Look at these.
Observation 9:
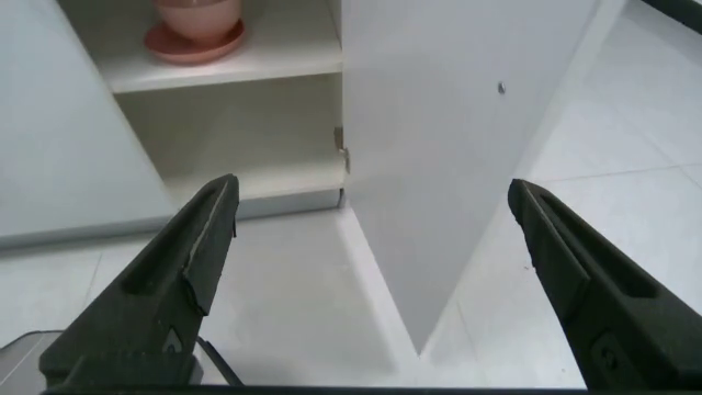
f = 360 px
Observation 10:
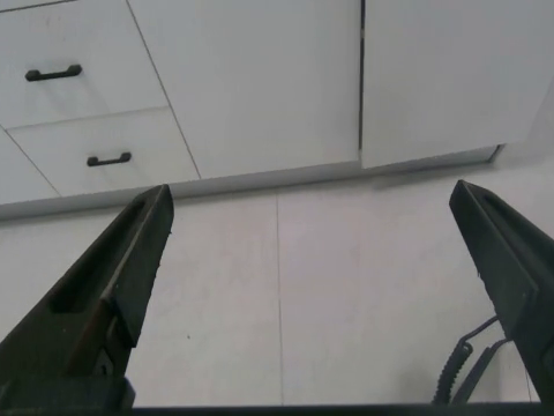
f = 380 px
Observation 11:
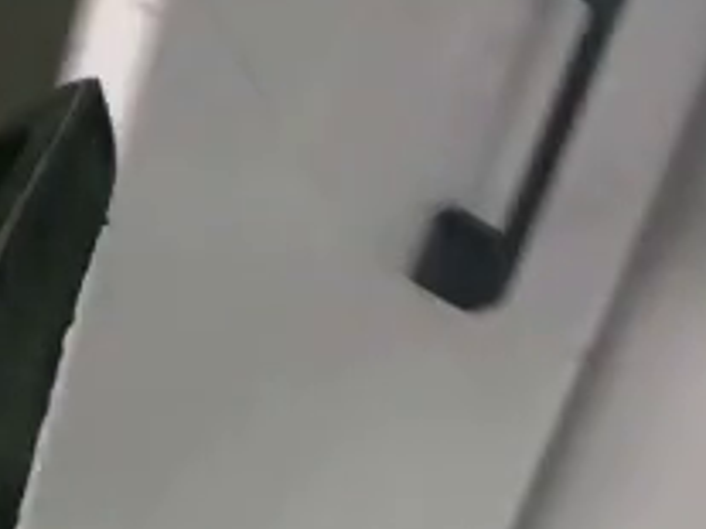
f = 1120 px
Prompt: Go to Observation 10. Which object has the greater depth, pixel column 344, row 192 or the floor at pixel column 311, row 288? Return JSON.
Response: {"result": "pixel column 344, row 192"}

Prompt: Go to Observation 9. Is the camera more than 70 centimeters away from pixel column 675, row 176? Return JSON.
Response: {"result": true}

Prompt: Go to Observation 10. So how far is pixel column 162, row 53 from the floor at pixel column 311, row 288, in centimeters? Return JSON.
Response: {"result_cm": 55.2}

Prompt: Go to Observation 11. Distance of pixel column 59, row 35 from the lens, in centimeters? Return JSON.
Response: {"result_cm": 25.4}

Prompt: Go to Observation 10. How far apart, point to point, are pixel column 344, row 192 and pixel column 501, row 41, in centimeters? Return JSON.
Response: {"result_cm": 47.2}

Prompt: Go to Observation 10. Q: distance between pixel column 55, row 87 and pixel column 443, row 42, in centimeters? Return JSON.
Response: {"result_cm": 75.3}

